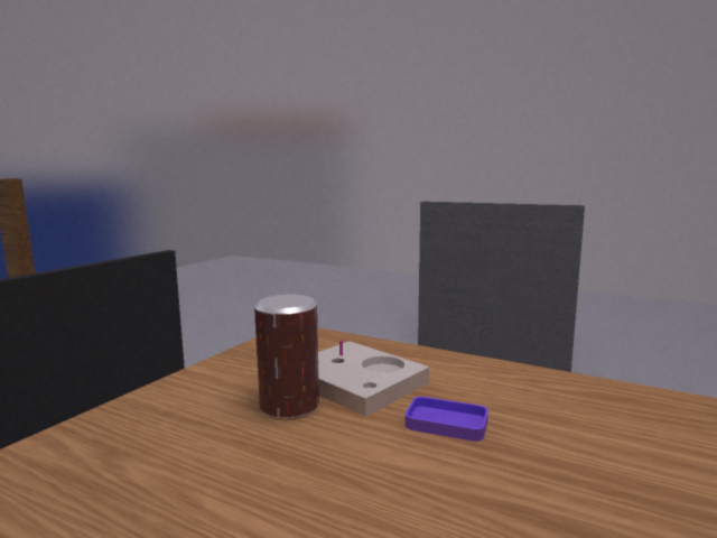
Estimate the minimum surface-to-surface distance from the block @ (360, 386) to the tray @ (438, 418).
about 27 millimeters
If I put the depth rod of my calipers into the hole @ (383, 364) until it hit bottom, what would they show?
about 11 millimeters
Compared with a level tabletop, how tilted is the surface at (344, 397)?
about 89°
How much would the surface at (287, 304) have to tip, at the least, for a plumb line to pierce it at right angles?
about 1°
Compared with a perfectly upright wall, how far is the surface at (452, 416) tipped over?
about 88°
